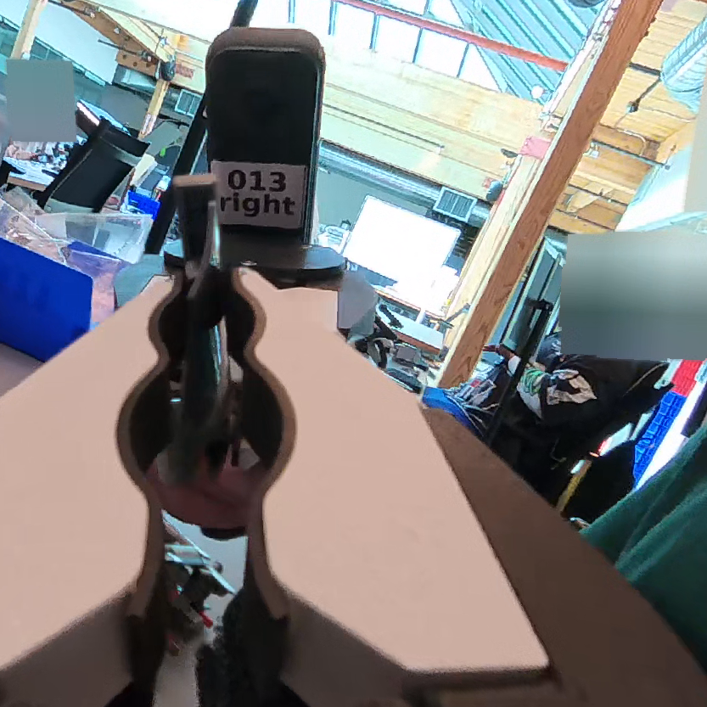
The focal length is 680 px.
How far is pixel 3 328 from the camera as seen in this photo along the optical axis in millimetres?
628

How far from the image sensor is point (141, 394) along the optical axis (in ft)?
0.31

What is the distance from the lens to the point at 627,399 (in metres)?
2.46

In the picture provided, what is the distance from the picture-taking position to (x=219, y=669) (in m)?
0.29

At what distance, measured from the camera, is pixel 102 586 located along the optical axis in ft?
0.22

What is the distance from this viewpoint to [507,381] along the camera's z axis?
2095mm

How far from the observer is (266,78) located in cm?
25.4

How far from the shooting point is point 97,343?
10.2 cm
